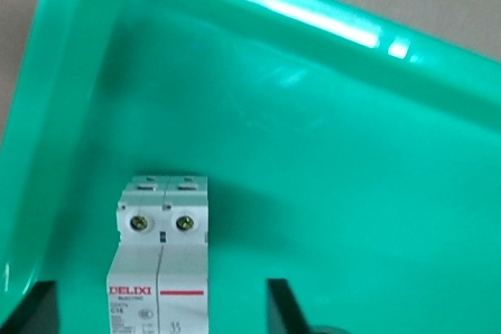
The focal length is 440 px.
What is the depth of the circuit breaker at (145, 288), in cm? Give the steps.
True size ≈ 3.4 cm
Edges: (107, 288), (206, 288)
Apparent size = 206 − 107 = 99 px
Distance = focal length × true size ÷ apparent size = 440 × 3.4 ÷ 99 = 15.1 cm
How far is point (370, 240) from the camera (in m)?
0.21
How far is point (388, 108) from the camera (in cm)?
19.6
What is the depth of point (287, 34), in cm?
17.5
